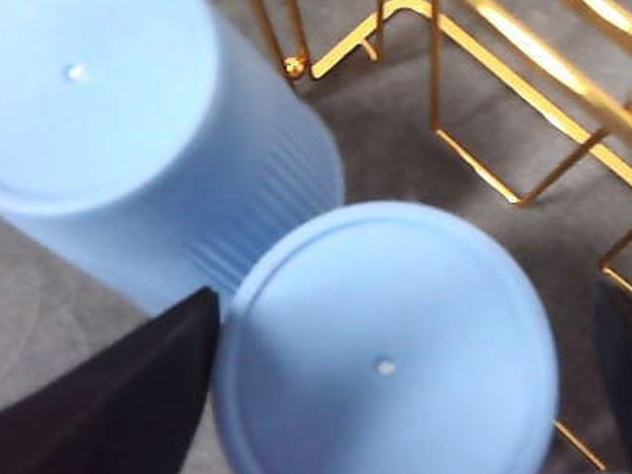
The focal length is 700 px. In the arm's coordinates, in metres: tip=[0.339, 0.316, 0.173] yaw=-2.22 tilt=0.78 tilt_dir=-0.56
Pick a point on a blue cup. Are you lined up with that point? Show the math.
Blue cup: at (384, 376)
Going straight down, the gripper lands at: (411, 308)
Error right in the picture ≈ -0.004 m
Error up in the picture ≈ -0.011 m
Picture right, in the arm's axes = (cos(yaw), sin(yaw)) = (cos(-2.22), sin(-2.22)) = (-0.605, -0.797)
Picture up, in the arm's axes = (-sin(yaw), cos(yaw)) = (0.797, -0.605)
Move = error right × picture right + error up × picture up = -0.004 × (-0.605, -0.797) + (-0.011) × (0.797, -0.605) = (-0.006, 0.010) m
New position = tip + move = (0.339, 0.316) + (-0.006, 0.010) = (0.333, 0.326) m
Length of the move = √((-0.006)² + 0.010²) = 0.012 m
Lined up (within 0.02 m)? 0.012 < 0.02, so yes
